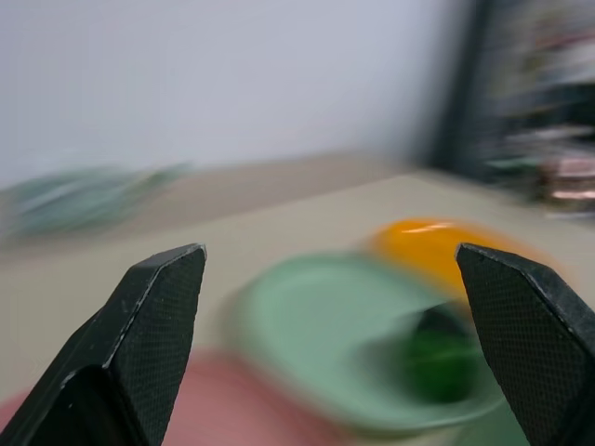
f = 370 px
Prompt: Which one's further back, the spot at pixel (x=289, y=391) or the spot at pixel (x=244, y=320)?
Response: The spot at pixel (x=244, y=320).

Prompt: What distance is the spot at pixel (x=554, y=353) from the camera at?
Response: About 2.5 in.

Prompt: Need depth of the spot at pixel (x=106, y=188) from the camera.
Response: About 17.4 in.

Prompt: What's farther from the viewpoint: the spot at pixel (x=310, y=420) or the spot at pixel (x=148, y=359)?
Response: The spot at pixel (x=310, y=420).

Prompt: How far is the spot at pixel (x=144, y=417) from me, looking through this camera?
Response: About 2.5 in.

